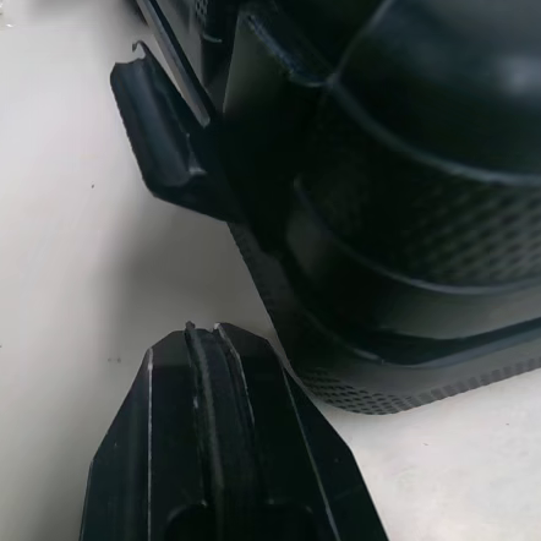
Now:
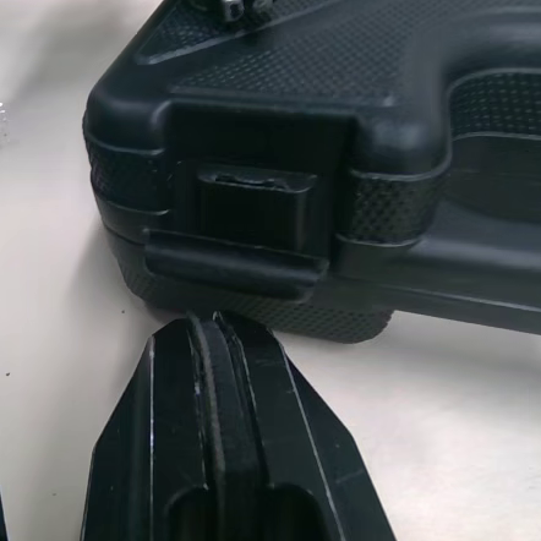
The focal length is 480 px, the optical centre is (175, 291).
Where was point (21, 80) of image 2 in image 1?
out of view
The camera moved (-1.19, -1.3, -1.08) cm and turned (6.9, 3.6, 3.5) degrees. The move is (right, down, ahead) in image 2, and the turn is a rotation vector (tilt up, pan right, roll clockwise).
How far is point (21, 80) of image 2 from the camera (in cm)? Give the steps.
Same point in image 1: out of view, so can't triangulate
Depth ≈ 23.7 cm
